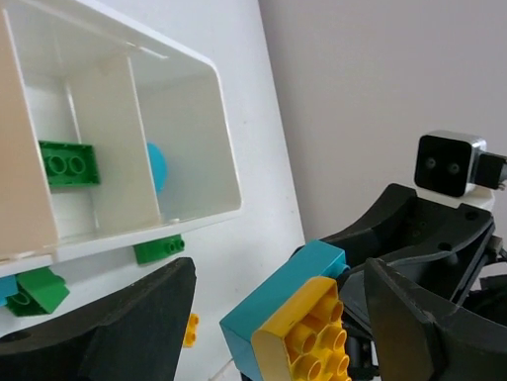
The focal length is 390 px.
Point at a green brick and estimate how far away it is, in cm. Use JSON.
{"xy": [160, 248], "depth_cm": 35.6}
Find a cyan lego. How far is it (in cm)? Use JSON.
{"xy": [318, 258], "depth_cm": 18.1}
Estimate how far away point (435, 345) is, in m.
0.077
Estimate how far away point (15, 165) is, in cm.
20.9
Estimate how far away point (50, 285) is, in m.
0.238
